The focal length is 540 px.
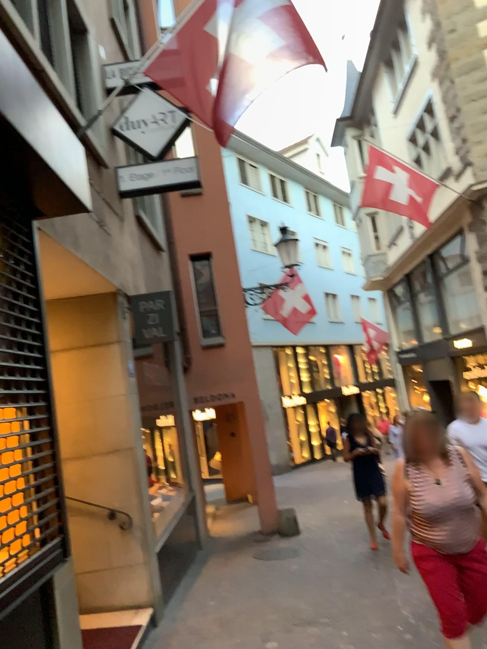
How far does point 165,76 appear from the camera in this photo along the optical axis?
4.43 metres

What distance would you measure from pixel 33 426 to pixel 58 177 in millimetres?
1283

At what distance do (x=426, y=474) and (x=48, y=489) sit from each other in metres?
2.06

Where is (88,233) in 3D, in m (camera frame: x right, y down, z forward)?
(-1.23, -0.67, 4.34)

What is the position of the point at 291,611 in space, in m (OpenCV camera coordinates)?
(0.42, 2.47, 4.58)

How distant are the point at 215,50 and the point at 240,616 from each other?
4.69 meters

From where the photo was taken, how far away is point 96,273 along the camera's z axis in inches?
177

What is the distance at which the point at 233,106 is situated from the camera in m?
3.82

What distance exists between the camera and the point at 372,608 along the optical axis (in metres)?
4.37

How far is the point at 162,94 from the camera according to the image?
4457 mm

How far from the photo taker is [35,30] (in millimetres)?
3693

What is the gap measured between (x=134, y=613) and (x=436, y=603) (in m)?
2.42

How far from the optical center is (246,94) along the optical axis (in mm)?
3762

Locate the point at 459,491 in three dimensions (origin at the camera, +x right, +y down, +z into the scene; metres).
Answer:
(1.18, 0.95, 2.97)

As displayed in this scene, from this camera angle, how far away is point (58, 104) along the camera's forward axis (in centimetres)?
300

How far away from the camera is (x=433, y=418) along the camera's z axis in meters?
3.15
